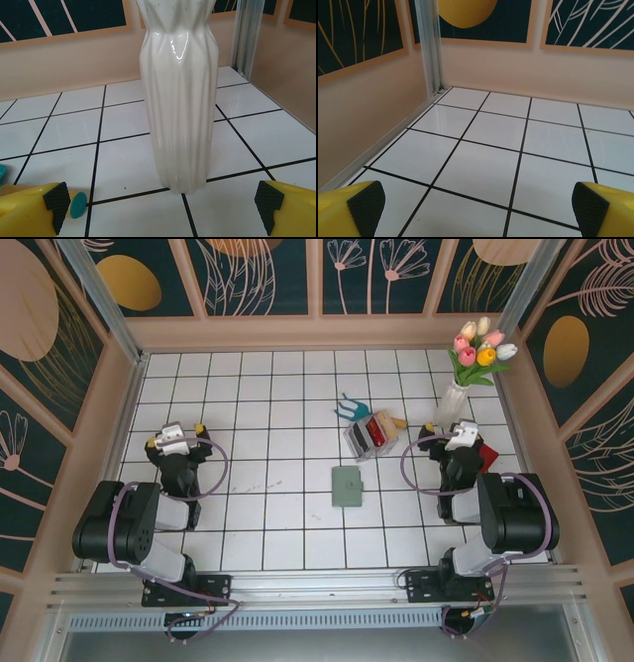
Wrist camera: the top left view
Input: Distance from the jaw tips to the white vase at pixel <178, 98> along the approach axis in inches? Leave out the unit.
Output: 2.5
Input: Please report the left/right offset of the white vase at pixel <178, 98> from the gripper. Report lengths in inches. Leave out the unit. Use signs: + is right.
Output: 0.5
